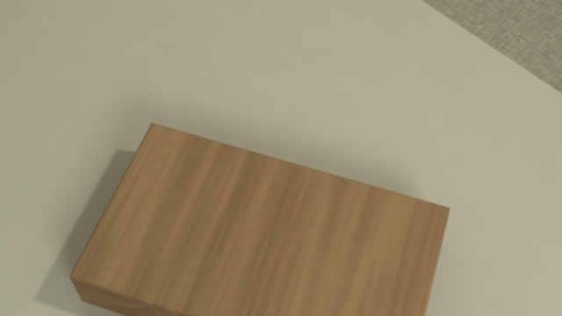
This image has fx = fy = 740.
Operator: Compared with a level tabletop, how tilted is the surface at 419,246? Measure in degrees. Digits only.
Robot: 0
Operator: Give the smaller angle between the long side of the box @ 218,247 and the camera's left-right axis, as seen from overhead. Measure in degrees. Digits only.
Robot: 18
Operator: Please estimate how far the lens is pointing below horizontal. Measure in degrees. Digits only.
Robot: 56
